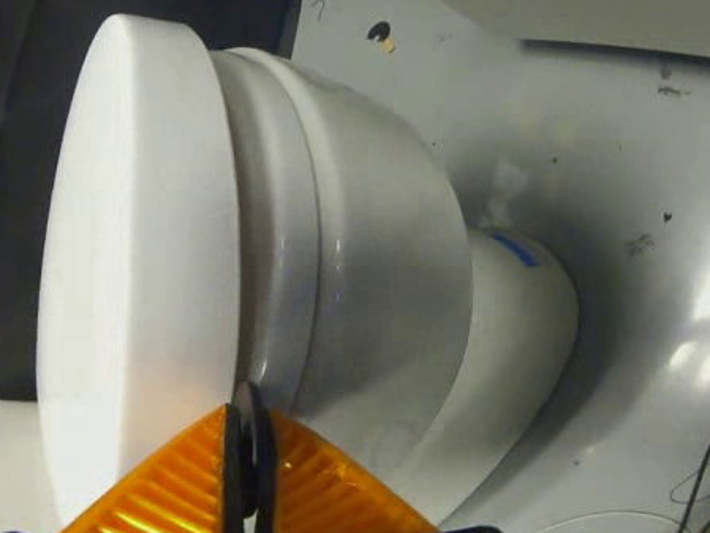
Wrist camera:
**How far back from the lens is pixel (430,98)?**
The depth is 83.8 centimeters.

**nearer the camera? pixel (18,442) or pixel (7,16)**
Going with pixel (18,442).

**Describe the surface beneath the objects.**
A scuffed, shiny grey surface

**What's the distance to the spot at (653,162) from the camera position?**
Looks like 54.1 centimeters.

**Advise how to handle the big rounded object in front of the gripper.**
Grip it gently and keep it steady, as its smooth, curved sides could slip.

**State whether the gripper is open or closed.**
The gripper looks closed, with its fingertips together.

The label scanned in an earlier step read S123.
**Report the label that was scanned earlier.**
The label scanned earlier was S123.

